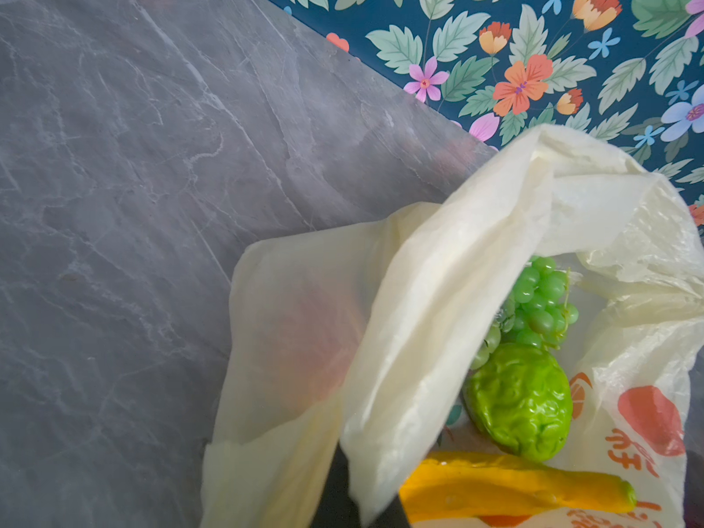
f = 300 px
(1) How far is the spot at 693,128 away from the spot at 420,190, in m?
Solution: It's about 0.485m.
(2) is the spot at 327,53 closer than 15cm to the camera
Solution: No
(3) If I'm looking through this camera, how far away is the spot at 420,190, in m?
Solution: 0.316m from the camera.
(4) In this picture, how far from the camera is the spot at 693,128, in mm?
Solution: I'd say 437mm.
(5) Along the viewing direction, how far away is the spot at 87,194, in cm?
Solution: 17.1cm.
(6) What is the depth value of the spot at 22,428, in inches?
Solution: Roughly 4.9in.
